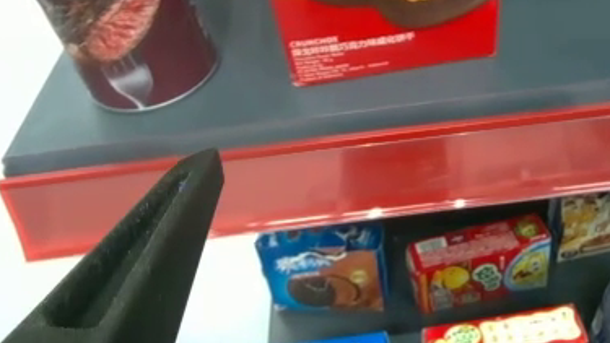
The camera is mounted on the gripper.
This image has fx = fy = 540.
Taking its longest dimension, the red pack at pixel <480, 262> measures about 6.0 inches.
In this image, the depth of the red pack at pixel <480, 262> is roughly 22.2 inches.
